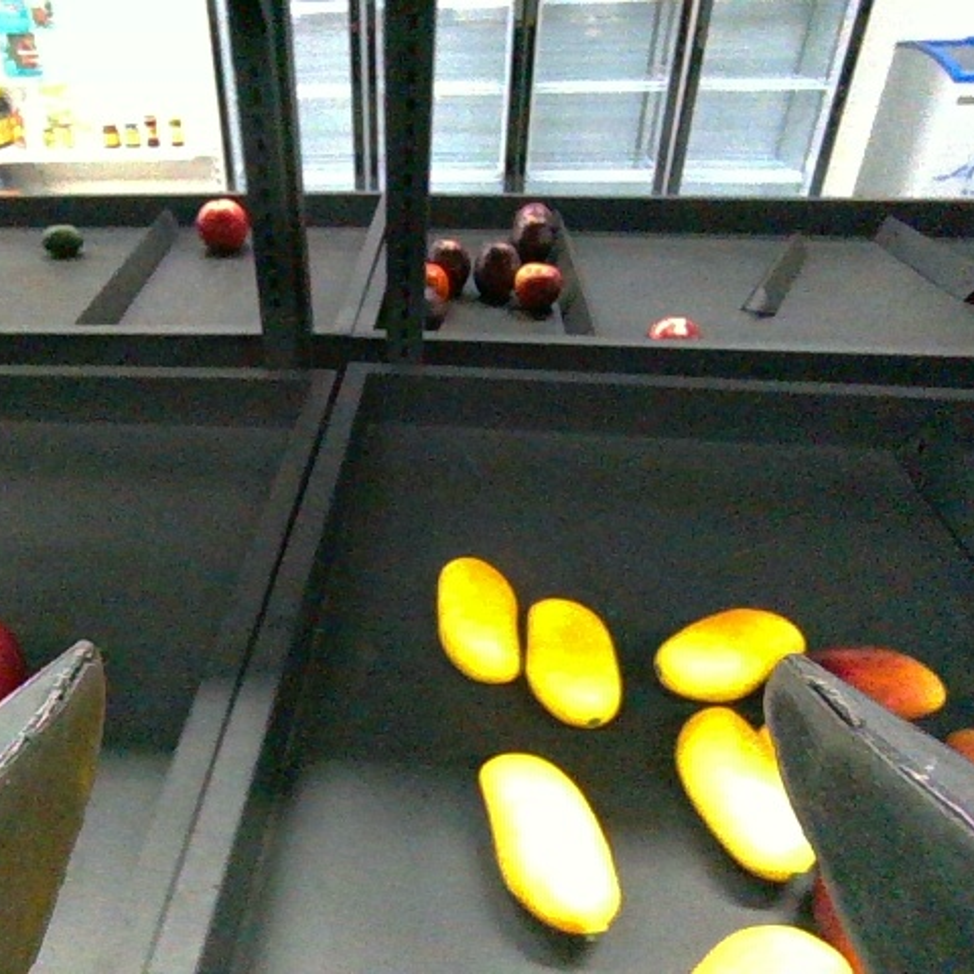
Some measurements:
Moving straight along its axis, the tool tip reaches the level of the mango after 23 cm.
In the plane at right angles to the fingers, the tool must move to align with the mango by 10 cm right and 33 cm down.
